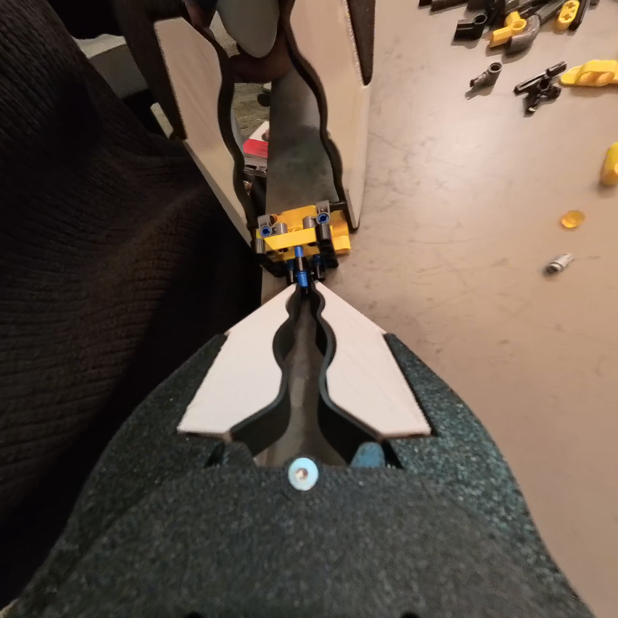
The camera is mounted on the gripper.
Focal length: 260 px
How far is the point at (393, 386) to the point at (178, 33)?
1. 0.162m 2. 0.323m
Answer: 1.
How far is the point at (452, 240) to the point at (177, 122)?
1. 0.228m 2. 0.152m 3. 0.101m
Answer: 2.
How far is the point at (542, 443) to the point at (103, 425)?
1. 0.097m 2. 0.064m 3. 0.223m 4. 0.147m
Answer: 3.
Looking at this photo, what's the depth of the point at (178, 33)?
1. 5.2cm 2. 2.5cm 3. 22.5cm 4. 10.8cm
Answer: 4.
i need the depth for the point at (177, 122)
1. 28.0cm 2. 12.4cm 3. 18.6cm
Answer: 2.
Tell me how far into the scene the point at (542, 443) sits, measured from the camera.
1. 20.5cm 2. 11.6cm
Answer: 2.
